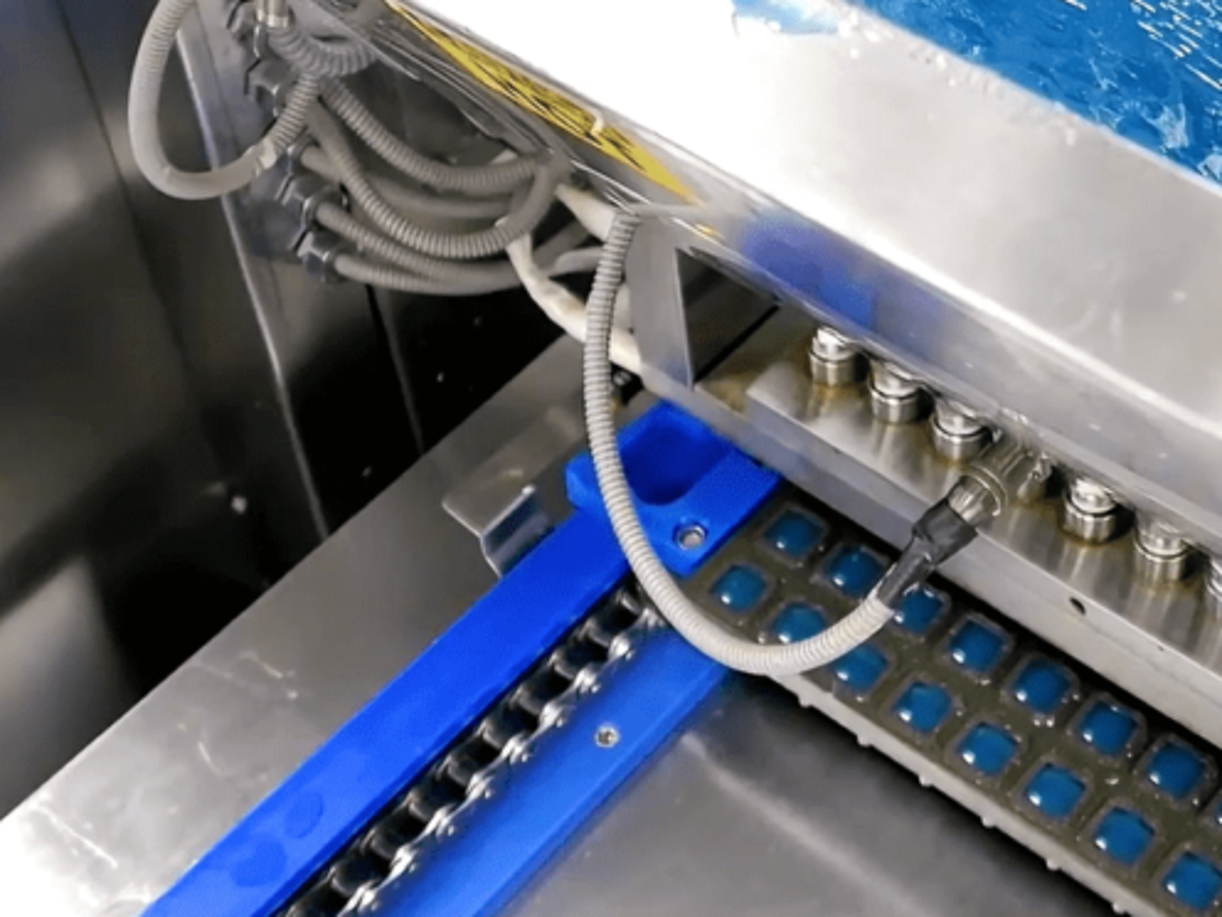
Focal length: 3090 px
I need the width of the cable connector located at (964, 513). Answer in a sentence.
That'd be about 2.3 cm.

Checking: how far is the yellow warning label located at (540, 99) from the cable connector located at (964, 513)? Tell me briefly.
Roughly 29.8 cm in a straight line.

Sanity check: how long is the cable connector located at (964, 513) really? Answer in a sentence.
It's about 8.6 cm long.

Checking: how far is the yellow warning label located at (540, 99) from my camera right now? Answer in a sentence.
It's about 103.4 cm away.

How far does the camera sit from the cable connector located at (964, 513)? Tell me briefly.
124.0 cm from the camera.

